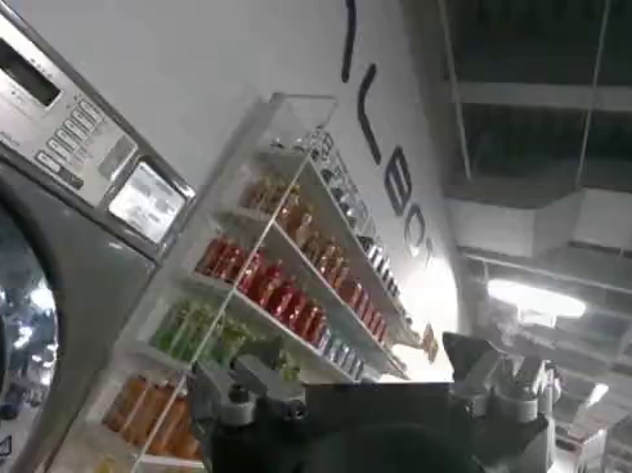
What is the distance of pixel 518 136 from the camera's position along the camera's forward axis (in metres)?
4.68

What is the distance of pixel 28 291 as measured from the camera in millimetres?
541

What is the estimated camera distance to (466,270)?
6.52 m

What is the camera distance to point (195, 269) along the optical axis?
1.84m

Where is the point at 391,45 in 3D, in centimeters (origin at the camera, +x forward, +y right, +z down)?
(301.6, 54.3, -135.6)

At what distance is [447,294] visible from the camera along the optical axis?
589.7 centimetres

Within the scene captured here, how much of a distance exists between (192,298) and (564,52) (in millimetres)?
3645

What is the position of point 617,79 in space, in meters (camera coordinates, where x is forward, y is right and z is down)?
(3.214, 2.390, -1.252)

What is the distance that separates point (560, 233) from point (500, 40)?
2.37 m

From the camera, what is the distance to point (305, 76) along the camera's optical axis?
227.9 centimetres

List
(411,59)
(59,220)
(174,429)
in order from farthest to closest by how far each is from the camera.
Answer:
(411,59), (174,429), (59,220)

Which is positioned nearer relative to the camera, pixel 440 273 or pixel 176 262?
pixel 176 262

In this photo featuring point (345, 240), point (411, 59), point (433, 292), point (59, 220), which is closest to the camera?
point (59, 220)

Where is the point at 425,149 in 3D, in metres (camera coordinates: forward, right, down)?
(3.992, 1.040, -0.821)

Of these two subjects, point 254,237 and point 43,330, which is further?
point 254,237

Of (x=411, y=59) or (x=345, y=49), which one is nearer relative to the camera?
(x=345, y=49)

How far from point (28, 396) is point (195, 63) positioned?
1.44 meters

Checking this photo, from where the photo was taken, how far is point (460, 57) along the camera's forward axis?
3.96 m

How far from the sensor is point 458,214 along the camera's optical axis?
16.450 feet

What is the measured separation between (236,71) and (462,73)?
2.73m

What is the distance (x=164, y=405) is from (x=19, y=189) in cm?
122.0

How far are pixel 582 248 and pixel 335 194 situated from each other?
4663 millimetres

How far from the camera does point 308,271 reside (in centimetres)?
206.0
